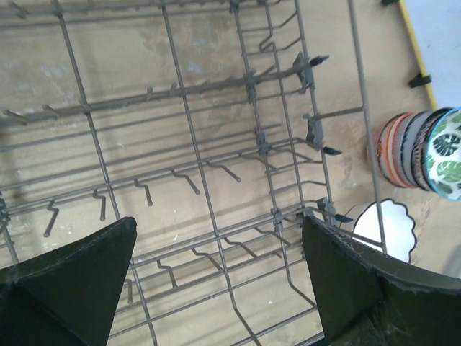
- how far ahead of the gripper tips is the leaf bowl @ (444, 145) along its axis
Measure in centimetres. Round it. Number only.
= 22
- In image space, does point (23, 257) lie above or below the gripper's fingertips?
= below
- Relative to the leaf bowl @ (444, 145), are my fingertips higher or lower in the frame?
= lower
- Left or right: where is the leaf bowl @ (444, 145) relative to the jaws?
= right
